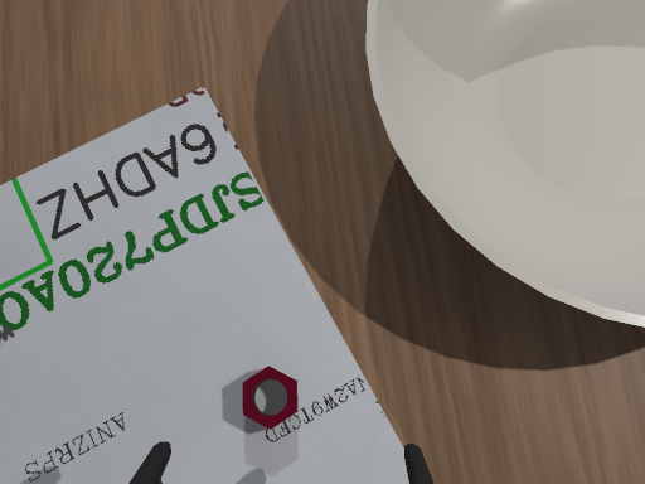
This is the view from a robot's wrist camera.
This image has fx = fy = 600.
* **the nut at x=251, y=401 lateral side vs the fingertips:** Left.
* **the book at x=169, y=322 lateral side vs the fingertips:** Left.
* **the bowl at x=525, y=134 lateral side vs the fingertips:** Right.
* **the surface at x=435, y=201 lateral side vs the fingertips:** Right.
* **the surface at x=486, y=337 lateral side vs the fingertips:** Right.
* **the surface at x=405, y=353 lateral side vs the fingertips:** Right.
